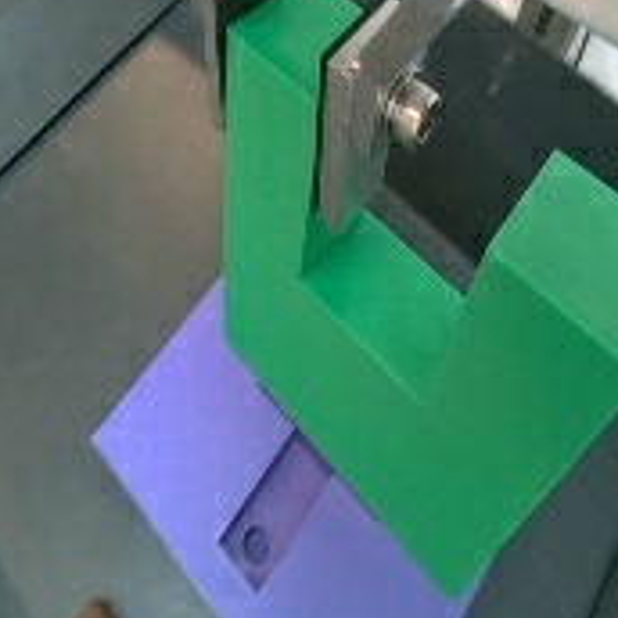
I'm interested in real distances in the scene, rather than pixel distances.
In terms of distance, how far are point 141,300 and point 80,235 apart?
7.6cm

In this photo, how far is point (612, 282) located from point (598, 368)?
1.3cm

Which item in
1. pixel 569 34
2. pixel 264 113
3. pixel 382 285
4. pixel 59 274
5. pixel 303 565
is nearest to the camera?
pixel 264 113

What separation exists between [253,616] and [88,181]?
0.322 meters

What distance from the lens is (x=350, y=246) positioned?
0.164m

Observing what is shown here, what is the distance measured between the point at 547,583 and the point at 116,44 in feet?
1.680

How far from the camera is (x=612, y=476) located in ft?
1.440

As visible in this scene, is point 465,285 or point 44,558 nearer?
point 44,558

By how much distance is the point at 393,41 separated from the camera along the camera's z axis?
0.350 feet

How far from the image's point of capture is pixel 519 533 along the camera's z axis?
422 millimetres

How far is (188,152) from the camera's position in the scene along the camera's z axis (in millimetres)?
512

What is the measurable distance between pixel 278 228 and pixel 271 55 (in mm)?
37

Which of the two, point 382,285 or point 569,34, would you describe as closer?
point 382,285

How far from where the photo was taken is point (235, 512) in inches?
14.25

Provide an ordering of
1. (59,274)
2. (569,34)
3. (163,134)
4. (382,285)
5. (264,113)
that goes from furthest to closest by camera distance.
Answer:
(163,134), (59,274), (569,34), (382,285), (264,113)

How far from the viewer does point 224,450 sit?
1.225ft

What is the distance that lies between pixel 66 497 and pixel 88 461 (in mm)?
24

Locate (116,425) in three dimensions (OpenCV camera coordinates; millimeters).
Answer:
(-130, 59, 373)

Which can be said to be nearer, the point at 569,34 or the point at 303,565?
the point at 303,565

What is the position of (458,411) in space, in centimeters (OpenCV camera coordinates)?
(3.4, 1.8, 13.4)

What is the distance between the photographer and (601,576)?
1.367 ft

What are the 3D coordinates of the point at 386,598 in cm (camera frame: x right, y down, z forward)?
(4.6, 13.1, 35.1)

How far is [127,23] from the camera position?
0.542m
